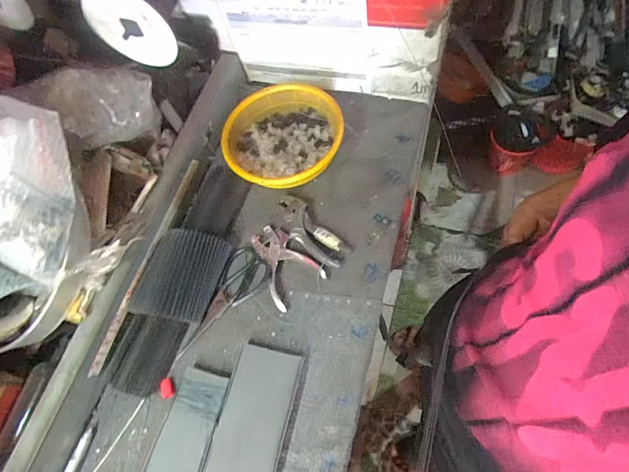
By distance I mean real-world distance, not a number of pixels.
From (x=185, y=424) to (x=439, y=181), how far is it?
4.647ft

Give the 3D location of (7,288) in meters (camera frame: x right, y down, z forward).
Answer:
(-0.423, 0.072, 0.505)

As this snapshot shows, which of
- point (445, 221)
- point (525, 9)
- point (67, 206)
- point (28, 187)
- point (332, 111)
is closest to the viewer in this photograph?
point (28, 187)

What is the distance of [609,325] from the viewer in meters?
0.217

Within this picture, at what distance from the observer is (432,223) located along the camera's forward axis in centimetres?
159.4

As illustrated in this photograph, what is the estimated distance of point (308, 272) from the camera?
2.116 ft

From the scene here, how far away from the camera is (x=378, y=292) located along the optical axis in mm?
622

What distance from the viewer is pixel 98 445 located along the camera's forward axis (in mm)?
587

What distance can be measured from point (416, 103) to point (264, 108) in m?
0.319

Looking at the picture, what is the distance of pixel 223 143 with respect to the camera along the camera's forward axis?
707 millimetres

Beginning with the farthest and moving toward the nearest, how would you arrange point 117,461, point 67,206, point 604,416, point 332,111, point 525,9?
point 525,9 → point 332,111 → point 117,461 → point 67,206 → point 604,416

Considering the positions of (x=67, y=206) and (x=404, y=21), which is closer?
(x=67, y=206)

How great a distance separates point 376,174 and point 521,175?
1.123 metres

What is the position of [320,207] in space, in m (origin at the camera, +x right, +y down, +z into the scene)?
(0.012, -0.053, 0.693)

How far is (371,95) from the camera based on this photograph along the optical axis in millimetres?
792

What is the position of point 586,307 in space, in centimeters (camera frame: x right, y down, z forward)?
(17.5, 4.6, 23.6)

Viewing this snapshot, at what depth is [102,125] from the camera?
2.002ft

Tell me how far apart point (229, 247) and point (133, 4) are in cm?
39.6

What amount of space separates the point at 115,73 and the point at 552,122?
5.020 ft

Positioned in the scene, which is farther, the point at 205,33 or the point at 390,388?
the point at 390,388

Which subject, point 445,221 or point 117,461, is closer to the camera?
point 117,461

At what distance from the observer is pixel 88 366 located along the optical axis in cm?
58.1

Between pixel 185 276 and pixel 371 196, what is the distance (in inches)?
14.47
